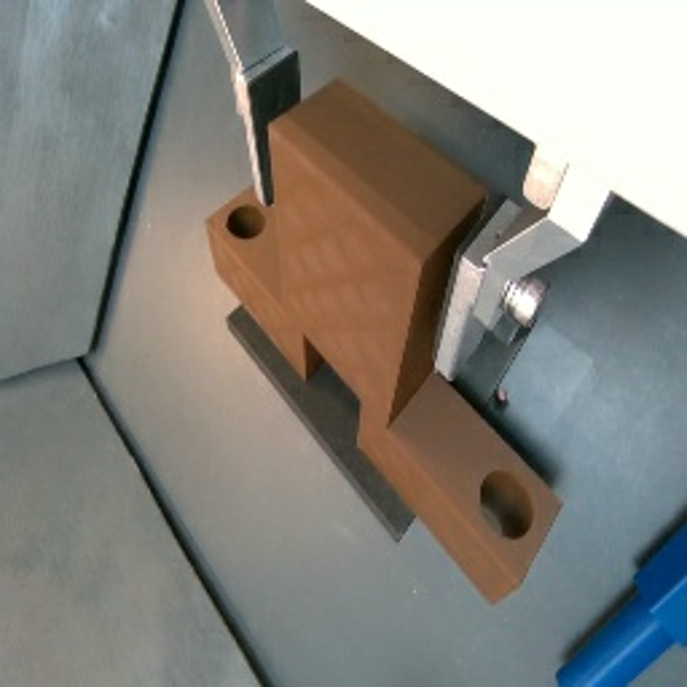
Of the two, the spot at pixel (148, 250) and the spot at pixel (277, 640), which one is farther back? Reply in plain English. It's the spot at pixel (148, 250).
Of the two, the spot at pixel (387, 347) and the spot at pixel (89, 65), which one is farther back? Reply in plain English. It's the spot at pixel (89, 65).
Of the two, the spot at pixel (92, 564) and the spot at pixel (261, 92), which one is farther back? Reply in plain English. It's the spot at pixel (92, 564).
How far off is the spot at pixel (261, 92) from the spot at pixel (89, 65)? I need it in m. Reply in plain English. My estimate is 0.211 meters.
